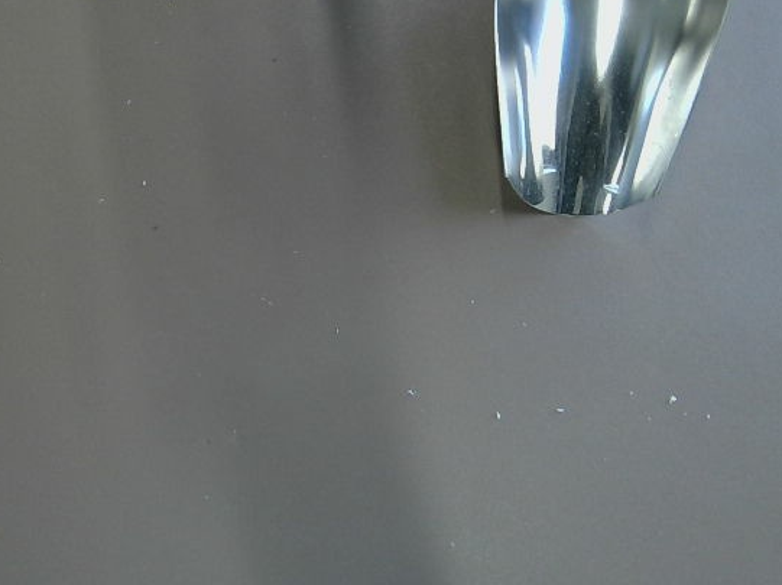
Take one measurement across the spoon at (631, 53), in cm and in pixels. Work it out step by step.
True span ≈ 8.9 cm
Endpoints: (497, 53), (710, 53)
Apparent span = 710 - 497 = 213 px
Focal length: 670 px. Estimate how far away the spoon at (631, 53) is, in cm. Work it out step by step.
Distance from the camera = focal length · true span / apparent span = 670 · 8.9 / 213 = 28.0 cm
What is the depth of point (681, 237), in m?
0.311
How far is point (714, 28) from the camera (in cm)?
28.0
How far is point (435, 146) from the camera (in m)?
0.323
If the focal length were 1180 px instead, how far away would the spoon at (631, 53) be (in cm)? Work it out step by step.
Distance from the camera = focal length · true span / apparent span = 1180 · 8.9 / 213 = 49.3 cm
